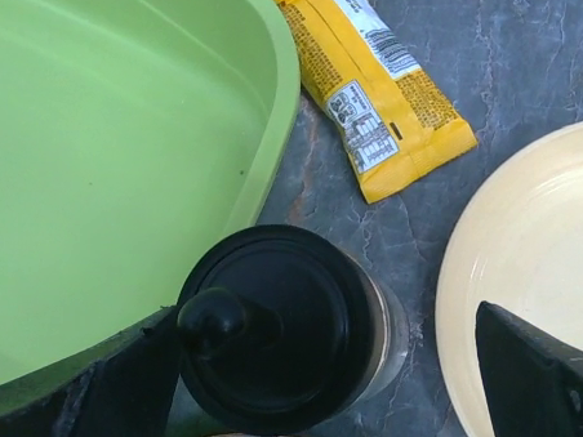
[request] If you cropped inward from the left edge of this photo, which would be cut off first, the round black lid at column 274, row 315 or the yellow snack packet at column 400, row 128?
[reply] the round black lid
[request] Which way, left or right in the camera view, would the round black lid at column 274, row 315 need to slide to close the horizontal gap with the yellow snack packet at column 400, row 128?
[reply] right
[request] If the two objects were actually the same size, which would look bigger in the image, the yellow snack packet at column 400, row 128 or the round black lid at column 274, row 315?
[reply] the round black lid
